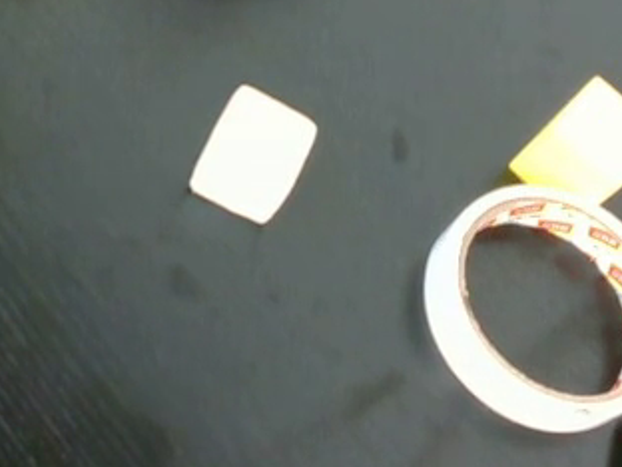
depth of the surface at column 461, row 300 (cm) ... 46.2
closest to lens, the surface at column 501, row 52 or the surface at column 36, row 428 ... surface at column 36, row 428
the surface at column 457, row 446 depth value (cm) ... 45.9
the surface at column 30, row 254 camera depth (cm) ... 43.1
